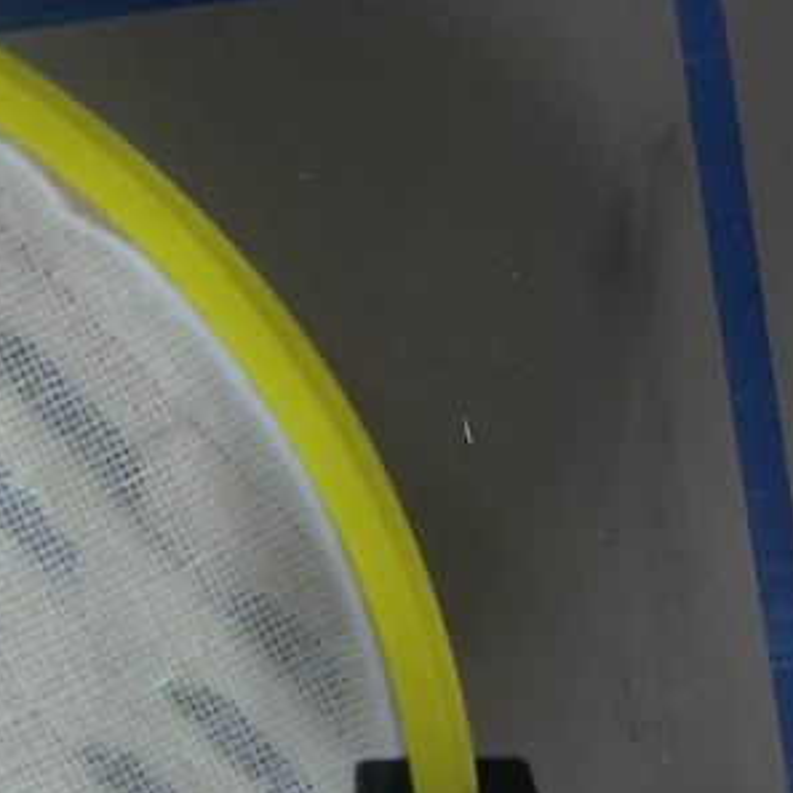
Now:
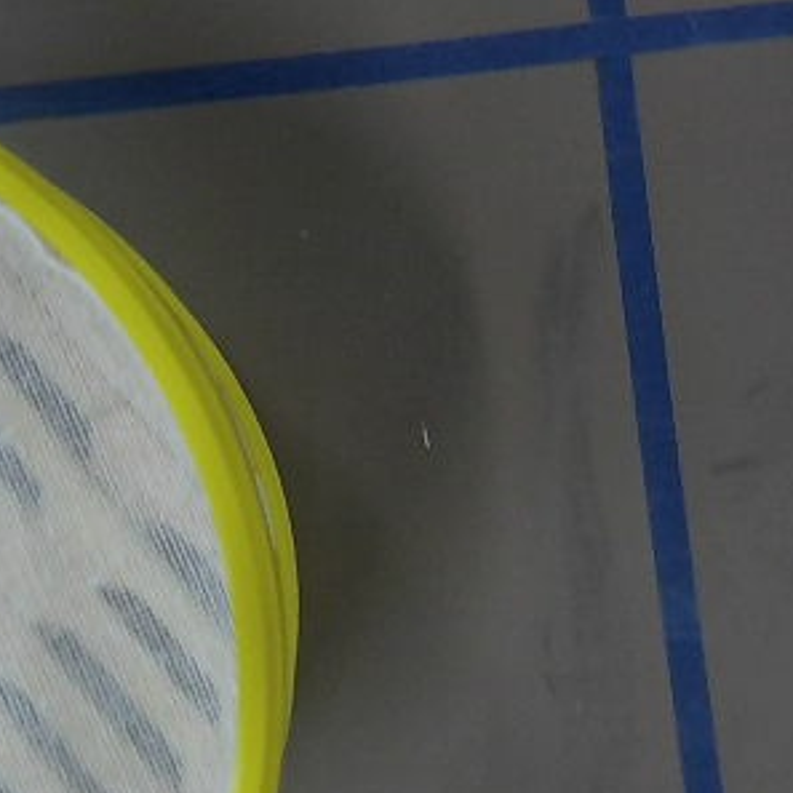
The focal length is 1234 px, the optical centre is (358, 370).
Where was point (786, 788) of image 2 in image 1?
out of view
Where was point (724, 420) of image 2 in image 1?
out of view
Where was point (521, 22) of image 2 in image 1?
out of view
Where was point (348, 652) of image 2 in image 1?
hidden
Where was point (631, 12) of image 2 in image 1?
out of view
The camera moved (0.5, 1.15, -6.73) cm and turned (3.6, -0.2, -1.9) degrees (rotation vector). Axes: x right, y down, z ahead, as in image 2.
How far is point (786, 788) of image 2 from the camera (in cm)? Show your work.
In image 1: out of view, so can't triangulate
Estimated depth ≈ 32.6 cm
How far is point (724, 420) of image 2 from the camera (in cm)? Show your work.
In image 1: out of view, so can't triangulate
Estimated depth ≈ 32.9 cm
